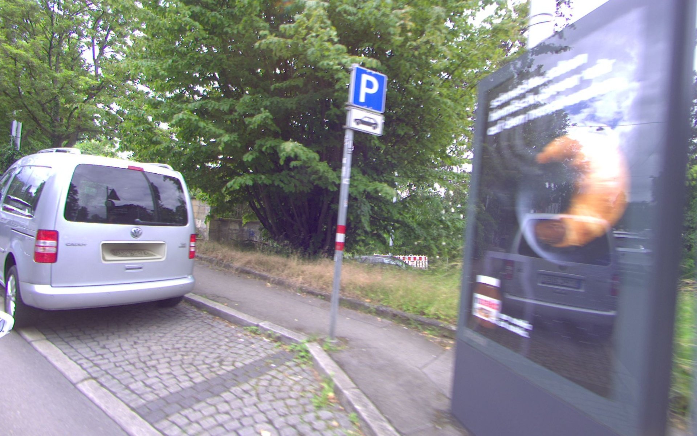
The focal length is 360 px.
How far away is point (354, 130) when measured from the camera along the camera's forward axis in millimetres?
3917

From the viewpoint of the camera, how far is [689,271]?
1.50 meters

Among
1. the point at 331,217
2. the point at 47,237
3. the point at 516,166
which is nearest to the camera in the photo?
the point at 516,166

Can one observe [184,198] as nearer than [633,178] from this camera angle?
No

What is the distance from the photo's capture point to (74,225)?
11.6 feet

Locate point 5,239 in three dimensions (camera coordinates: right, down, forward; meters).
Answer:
(-3.76, 0.12, 3.91)

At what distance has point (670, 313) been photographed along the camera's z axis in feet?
4.79

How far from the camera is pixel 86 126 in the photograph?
1725 centimetres

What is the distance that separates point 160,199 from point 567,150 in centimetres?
485

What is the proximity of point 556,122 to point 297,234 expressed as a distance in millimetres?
8835

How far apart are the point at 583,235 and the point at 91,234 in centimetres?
420

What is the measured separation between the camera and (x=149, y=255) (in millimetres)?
4030

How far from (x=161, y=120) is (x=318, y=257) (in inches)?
177

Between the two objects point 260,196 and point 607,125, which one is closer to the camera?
point 607,125

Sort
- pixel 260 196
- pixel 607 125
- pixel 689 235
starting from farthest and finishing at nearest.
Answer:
pixel 260 196 > pixel 607 125 > pixel 689 235

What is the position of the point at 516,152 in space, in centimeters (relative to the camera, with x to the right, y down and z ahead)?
(108, -47, 232)

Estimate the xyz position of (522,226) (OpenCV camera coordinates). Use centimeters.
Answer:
(108, -1, 225)

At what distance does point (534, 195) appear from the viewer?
215cm

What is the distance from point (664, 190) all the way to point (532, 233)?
0.75 metres

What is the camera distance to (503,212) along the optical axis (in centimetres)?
240

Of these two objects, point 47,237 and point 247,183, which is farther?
point 247,183

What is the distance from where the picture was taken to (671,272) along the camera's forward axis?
1482mm

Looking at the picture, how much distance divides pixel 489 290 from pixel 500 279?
12 centimetres
